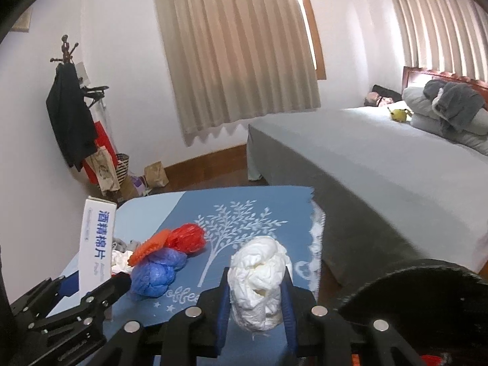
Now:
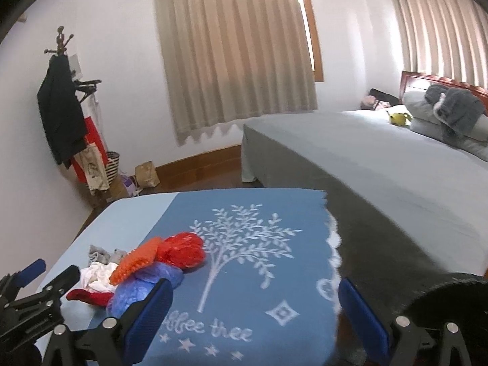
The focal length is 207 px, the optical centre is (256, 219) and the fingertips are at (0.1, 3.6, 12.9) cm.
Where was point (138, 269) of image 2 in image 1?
[151, 252]
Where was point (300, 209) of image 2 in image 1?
[289, 204]
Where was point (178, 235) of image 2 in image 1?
[184, 226]
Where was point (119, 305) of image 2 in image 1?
[135, 282]
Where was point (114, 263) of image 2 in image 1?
[130, 251]
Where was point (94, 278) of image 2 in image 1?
[114, 263]
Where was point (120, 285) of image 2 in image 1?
[136, 266]
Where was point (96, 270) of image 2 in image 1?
[115, 256]
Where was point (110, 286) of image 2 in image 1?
[128, 267]
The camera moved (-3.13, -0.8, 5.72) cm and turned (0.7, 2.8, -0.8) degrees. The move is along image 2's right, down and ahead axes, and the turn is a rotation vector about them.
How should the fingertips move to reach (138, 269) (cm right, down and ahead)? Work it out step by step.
In image 1: (151, 252)
Lens distortion: too large to triangulate
Estimated depth ≈ 22.1 cm
Right of the camera ≈ -14.6 cm
Down from the camera ≈ 6.1 cm
From the fingertips = (right, down, depth) − fingertips = (-14.6, 6.1, 22.1) − (0.1, 3.6, 12.9) = (-14.7, 2.5, 9.2) cm
If I closed now, would that point be between the fingertips? no
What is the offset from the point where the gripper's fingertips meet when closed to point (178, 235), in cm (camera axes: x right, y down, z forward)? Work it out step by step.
In image 1: (184, 226)
Lens distortion: small
Corrected for the turn = (184, 226) rotated by (-0.7, -2.8, 0.8) degrees = (172, 228)
Shift in y = 228 − 235 = -7 px, too small to triangulate
Estimated depth ≈ 25.6 cm
Right of the camera ≈ -10.1 cm
Down from the camera ≈ 2.0 cm
From the fingertips = (right, down, depth) − fingertips = (-10.1, 2.0, 25.6) − (0.1, 3.6, 12.9) = (-10.2, -1.6, 12.7) cm
If I closed now, would that point be between the fingertips? no
